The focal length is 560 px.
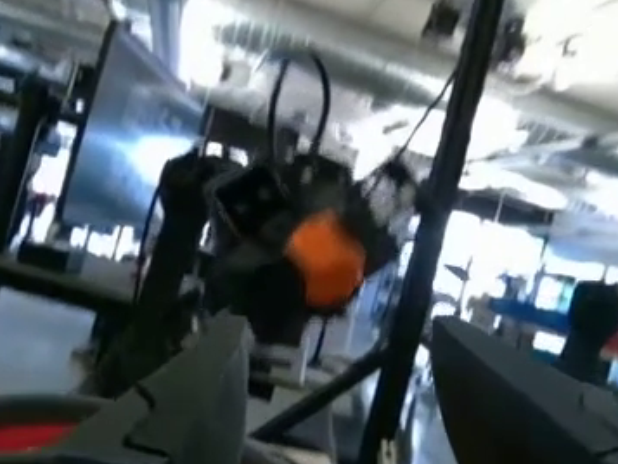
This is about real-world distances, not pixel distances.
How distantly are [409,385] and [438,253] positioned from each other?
190 mm

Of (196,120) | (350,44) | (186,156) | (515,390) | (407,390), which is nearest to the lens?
(515,390)

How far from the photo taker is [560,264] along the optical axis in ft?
16.743

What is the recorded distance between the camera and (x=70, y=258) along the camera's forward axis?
1206 millimetres

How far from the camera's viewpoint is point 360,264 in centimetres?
27.5

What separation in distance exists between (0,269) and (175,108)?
0.645 m

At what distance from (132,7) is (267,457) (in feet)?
15.705

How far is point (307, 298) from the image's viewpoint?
11.01 inches

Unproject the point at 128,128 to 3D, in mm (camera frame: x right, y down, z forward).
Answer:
(-413, -235, 1265)

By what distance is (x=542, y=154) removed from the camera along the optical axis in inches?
197.52

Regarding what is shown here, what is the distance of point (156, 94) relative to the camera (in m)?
1.388

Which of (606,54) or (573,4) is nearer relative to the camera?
(573,4)

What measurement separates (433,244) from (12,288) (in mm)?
888

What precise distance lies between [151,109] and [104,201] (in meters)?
0.283

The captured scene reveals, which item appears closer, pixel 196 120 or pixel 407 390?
pixel 407 390

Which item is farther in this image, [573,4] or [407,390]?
[573,4]

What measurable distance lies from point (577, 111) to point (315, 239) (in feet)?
15.677

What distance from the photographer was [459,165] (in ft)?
2.606

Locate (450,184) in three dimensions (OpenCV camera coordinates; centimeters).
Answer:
(19.7, -6.6, 79.2)

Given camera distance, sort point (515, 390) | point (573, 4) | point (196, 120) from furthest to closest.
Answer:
point (573, 4) > point (196, 120) > point (515, 390)

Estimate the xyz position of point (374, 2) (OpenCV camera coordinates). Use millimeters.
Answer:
(473, -1669, 4109)

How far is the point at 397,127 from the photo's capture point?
4.903 m

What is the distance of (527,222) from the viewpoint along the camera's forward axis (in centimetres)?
515.1
